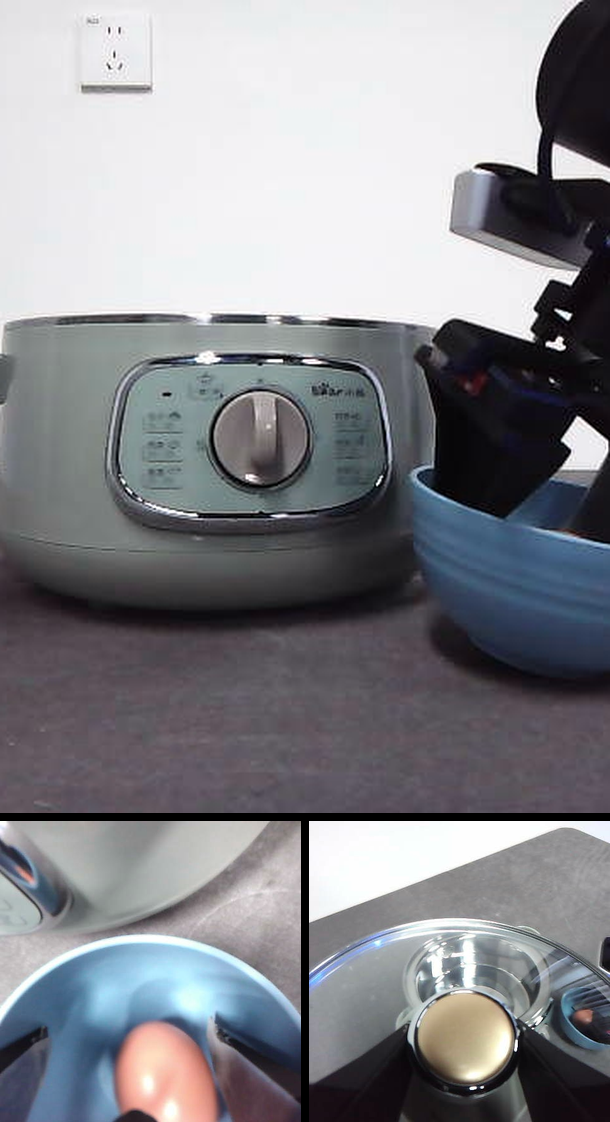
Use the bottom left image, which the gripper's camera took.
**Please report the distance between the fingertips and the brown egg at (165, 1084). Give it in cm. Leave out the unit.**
2.6

